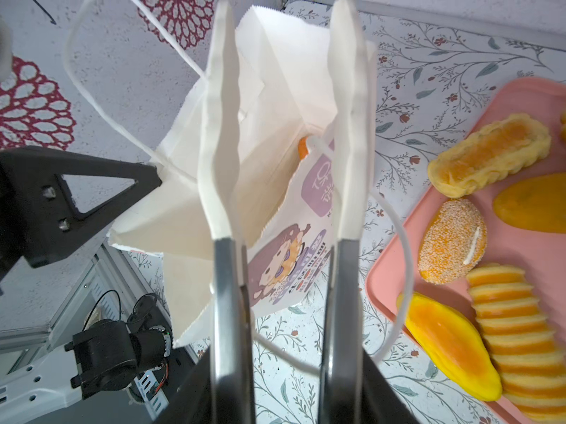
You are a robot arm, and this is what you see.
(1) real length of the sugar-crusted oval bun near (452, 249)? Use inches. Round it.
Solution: 4 inches, roughly.
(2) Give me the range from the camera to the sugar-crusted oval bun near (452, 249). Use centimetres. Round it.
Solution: About 28 centimetres.
